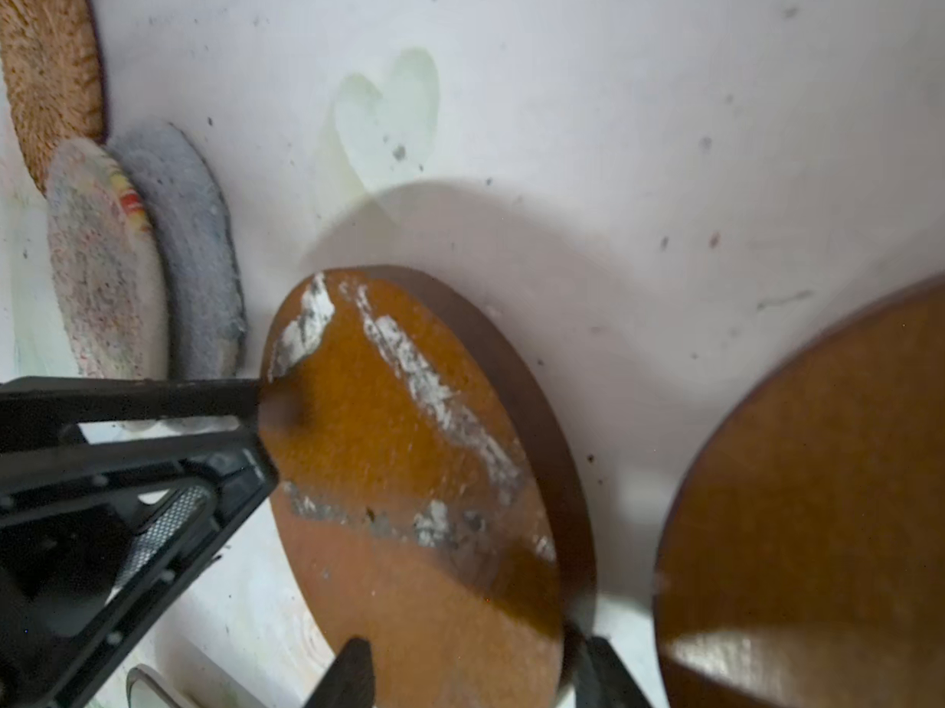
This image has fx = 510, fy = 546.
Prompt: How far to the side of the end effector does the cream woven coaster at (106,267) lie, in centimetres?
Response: That's 14.0 centimetres to the left.

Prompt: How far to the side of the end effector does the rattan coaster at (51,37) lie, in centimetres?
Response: That's 16.8 centimetres to the left.

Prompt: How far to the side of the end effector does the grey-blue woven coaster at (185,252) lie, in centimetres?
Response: That's 9.4 centimetres to the left.

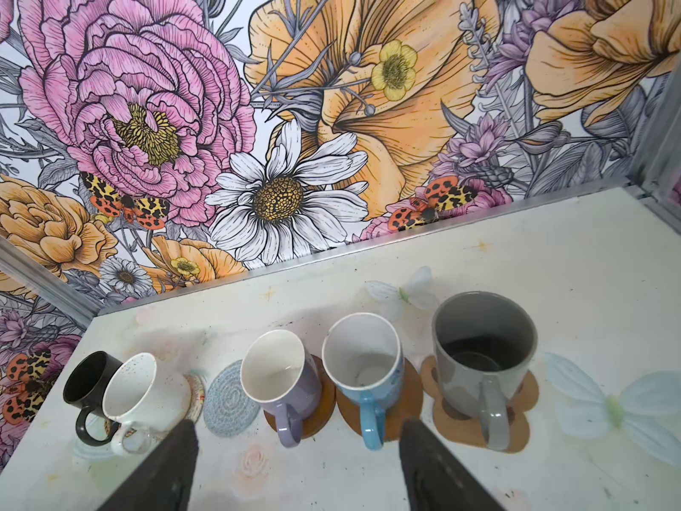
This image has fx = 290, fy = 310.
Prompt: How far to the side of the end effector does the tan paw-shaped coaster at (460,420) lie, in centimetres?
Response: That's 18.5 centimetres to the right.

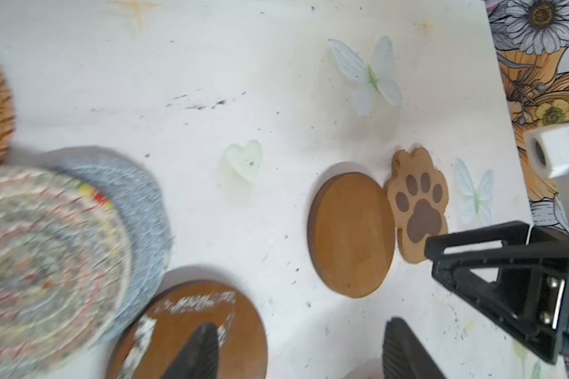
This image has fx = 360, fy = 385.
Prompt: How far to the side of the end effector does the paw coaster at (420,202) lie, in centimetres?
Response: That's 14.1 centimetres to the right.

